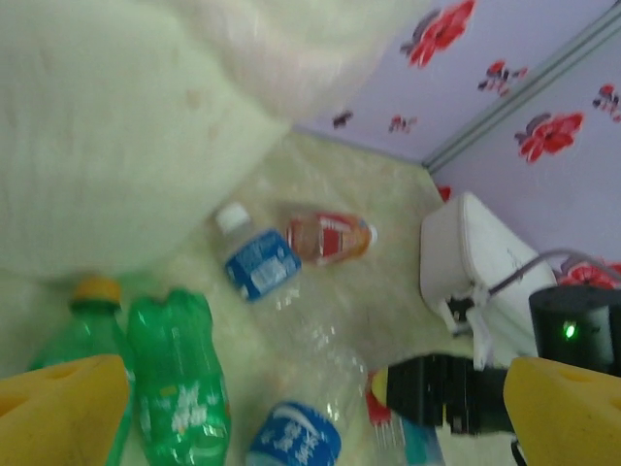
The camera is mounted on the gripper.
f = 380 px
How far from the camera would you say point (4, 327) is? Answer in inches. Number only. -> 10.0
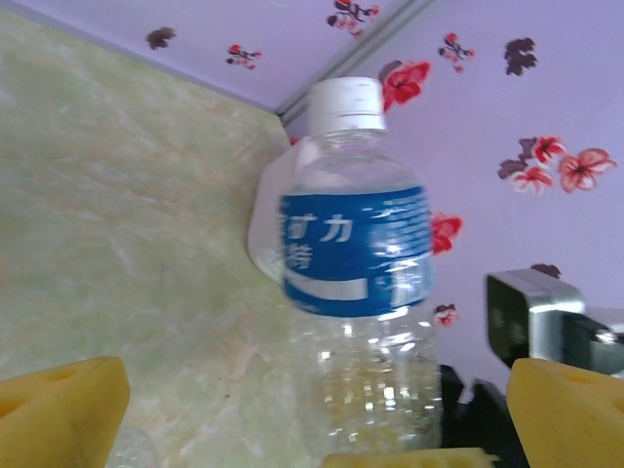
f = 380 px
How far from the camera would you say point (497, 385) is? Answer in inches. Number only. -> 23.8
